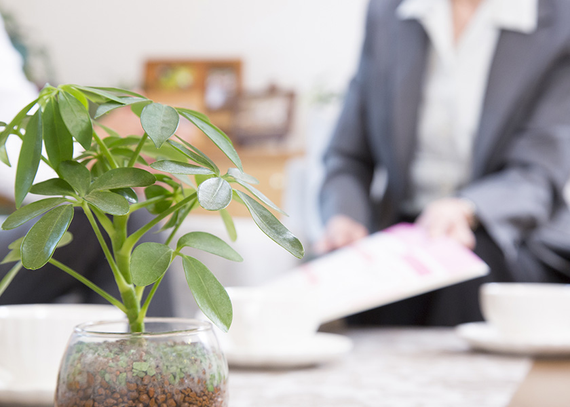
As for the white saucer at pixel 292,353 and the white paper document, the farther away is the white paper document.
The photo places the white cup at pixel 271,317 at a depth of 38.6 in.
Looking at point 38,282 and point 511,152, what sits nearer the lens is point 38,282.
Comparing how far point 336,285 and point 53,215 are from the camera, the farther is point 336,285.
